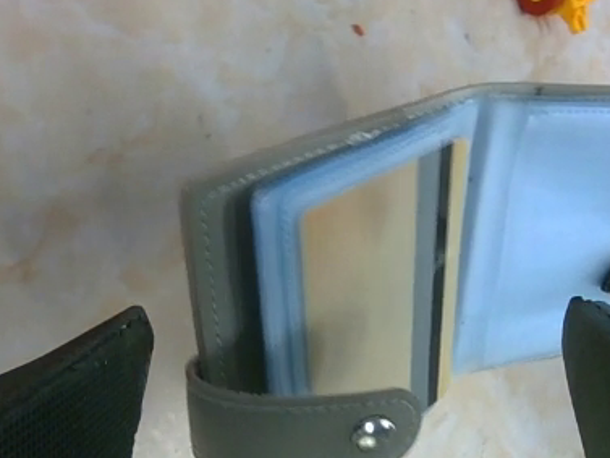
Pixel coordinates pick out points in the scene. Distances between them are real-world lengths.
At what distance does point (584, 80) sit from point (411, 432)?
392 mm

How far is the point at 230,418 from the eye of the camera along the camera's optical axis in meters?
0.14

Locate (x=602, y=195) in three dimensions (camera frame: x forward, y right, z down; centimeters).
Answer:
(18.7, 8.2, -0.9)

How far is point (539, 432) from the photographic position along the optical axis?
0.38m

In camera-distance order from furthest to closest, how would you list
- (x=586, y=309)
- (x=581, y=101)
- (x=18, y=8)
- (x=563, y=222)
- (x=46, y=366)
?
(x=18, y=8) → (x=563, y=222) → (x=581, y=101) → (x=586, y=309) → (x=46, y=366)

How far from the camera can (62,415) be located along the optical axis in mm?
103

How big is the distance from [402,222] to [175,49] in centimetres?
13.3

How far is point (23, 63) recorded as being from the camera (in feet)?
0.73

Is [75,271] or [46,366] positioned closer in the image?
[46,366]

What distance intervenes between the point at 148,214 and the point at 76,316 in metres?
0.04

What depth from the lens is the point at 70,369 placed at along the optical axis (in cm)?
10.7

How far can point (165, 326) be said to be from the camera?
0.24 metres

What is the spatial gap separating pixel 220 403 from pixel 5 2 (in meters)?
0.15

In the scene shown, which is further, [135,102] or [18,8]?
[135,102]

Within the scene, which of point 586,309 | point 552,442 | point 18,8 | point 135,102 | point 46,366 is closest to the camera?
point 46,366

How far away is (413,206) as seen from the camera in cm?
16.4

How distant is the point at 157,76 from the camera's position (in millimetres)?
252

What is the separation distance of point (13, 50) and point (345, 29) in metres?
0.15

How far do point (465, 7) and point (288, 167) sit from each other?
0.924 ft

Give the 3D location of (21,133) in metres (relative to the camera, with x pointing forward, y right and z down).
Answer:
(0.219, -0.085, -0.029)

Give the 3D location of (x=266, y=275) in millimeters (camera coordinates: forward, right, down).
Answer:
(136, -7, 9)

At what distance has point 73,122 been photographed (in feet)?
0.76

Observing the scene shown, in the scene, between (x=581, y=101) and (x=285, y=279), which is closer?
(x=285, y=279)
